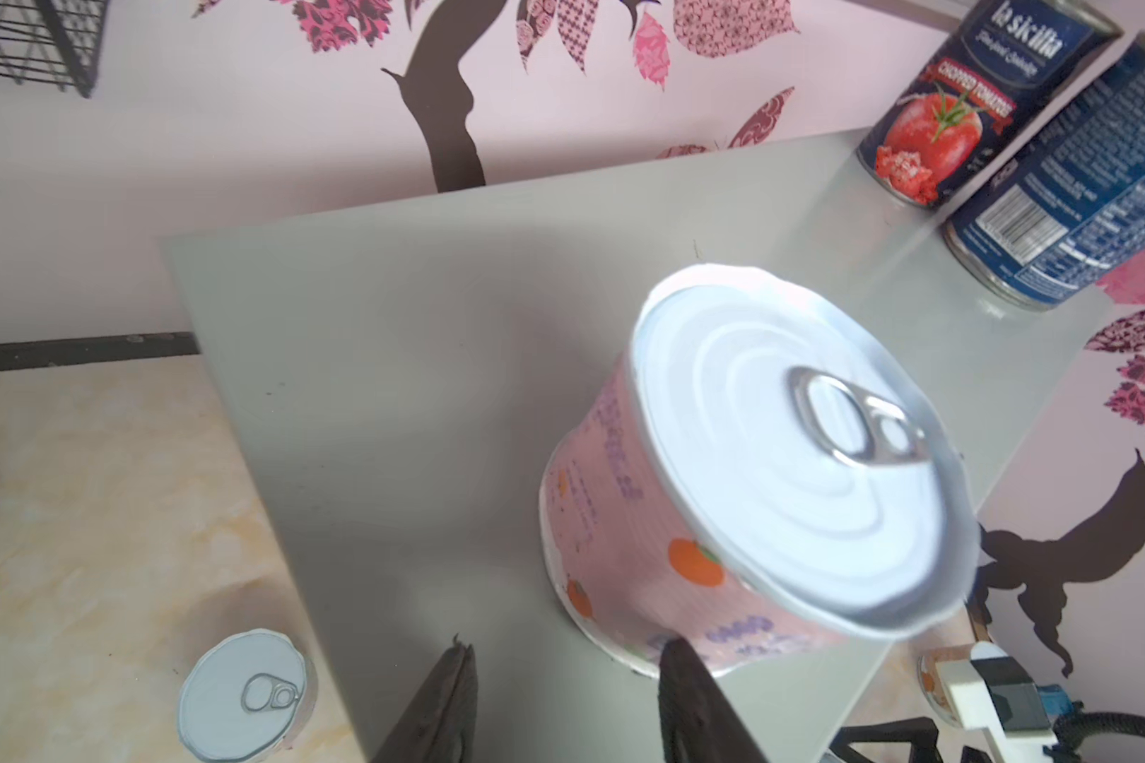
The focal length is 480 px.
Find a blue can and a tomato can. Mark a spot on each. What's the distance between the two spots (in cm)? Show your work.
Blue can: pixel (1129, 163), depth ≈ 23.7 cm
Tomato can: pixel (1020, 45), depth ≈ 26.0 cm
Difference across the image ≈ 7.9 cm
Depth difference = 26.0 - 23.7 = 2.3 cm
Straight-line distance = √(difference across the image² + depth difference²) = √(7.9² + 2.3²) = 8.2 cm
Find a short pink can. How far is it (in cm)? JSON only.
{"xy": [756, 513], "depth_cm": 7.7}
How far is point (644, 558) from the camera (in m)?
0.087
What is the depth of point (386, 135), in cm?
43.8
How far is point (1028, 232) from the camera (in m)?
0.275
